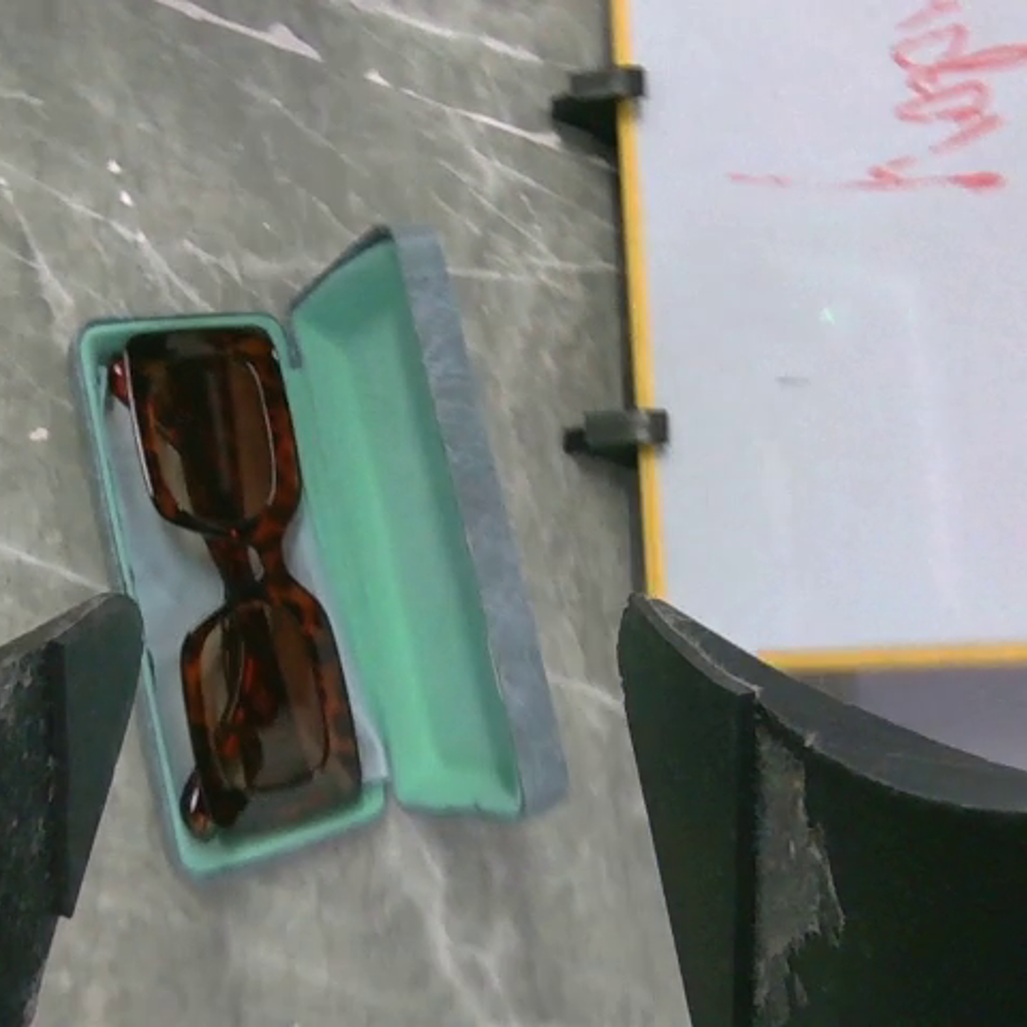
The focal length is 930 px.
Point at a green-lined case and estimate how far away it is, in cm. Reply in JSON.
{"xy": [401, 546], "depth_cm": 28.3}
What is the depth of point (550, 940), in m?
0.320
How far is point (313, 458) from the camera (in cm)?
28.6
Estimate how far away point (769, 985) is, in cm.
9.0
